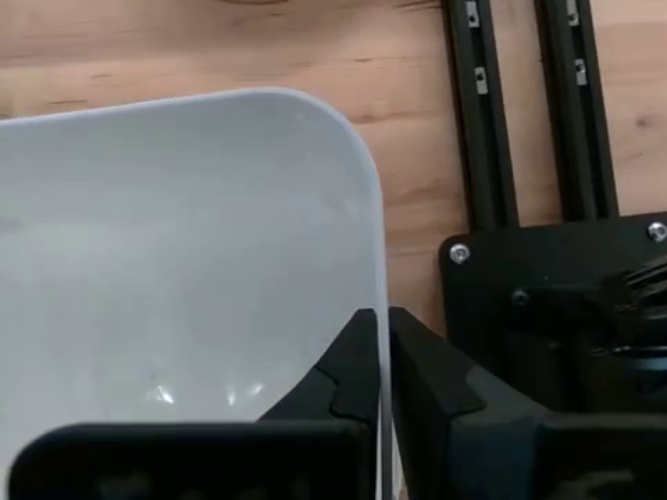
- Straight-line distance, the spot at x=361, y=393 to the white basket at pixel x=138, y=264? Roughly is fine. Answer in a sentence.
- The actual distance between the spot at x=361, y=393 and the white basket at pixel x=138, y=264 is close to 14 cm.
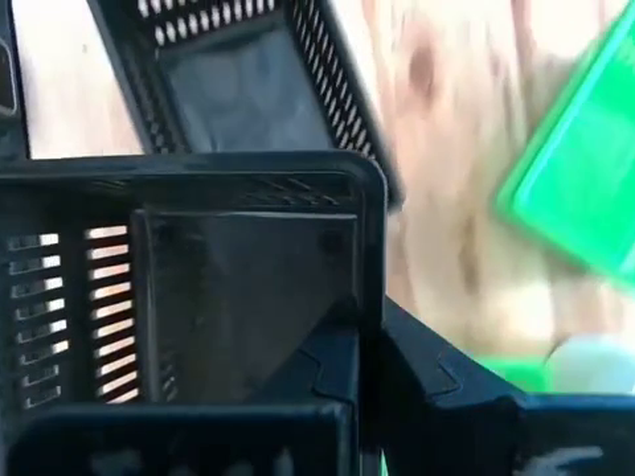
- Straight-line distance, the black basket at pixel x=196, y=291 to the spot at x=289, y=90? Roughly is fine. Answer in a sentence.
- The actual distance between the black basket at pixel x=196, y=291 and the spot at x=289, y=90 is close to 17 cm.
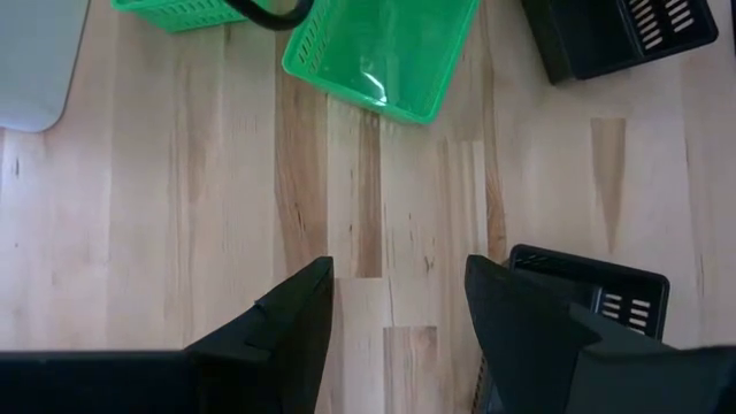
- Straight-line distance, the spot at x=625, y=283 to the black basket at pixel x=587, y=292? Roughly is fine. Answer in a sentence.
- The actual distance between the spot at x=625, y=283 and the black basket at pixel x=587, y=292 is close to 4 cm.
